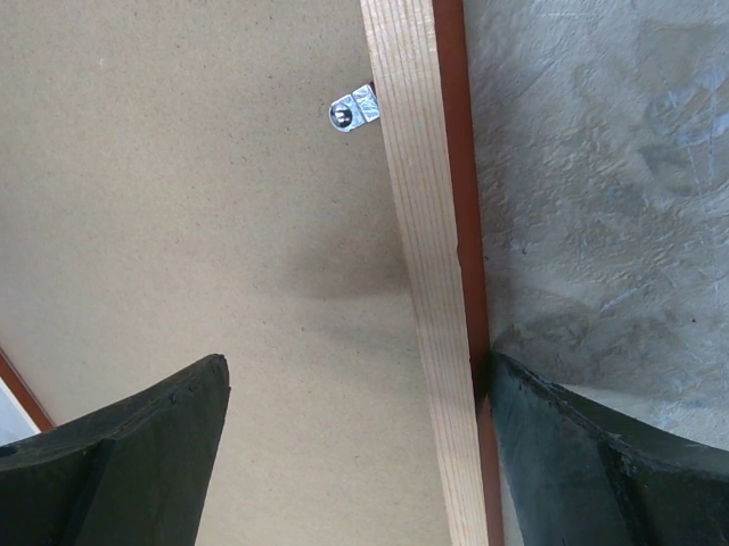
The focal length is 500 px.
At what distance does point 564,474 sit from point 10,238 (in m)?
0.255

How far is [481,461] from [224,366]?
83 millimetres

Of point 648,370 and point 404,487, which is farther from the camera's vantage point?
point 404,487

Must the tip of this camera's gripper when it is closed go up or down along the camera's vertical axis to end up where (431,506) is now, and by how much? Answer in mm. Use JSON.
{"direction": "down", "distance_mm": 67}

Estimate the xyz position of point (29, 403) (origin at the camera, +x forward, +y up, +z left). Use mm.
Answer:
(343, -92, 237)

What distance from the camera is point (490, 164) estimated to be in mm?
118

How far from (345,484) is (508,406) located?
0.393ft

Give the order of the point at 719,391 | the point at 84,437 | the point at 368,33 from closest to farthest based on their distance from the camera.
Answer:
the point at 84,437
the point at 368,33
the point at 719,391

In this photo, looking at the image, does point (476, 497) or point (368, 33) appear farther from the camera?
point (476, 497)

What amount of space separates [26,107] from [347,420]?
0.167m

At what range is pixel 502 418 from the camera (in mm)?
128

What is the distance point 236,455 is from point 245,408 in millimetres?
44

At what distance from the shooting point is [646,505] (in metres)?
0.064

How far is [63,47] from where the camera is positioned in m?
0.156

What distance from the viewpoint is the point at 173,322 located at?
0.210 meters

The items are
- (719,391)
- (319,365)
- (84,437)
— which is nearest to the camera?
(84,437)

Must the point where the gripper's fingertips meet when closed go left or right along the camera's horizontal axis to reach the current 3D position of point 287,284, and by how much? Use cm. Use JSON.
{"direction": "left", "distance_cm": 2.3}

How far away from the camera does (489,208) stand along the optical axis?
0.125 metres

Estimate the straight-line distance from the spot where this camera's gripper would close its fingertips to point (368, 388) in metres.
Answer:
0.031

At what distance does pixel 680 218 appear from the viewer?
106 millimetres

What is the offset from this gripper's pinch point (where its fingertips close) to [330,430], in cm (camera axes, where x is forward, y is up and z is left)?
(5.2, -3.6, 1.1)

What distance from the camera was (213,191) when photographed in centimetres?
15.8

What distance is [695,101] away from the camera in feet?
0.309

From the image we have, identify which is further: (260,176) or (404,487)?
(404,487)

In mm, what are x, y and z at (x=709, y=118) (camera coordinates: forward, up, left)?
(95, 30, -66)

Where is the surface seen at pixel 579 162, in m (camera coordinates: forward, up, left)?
(0.109, 0.025, -0.047)

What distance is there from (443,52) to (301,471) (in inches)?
7.59
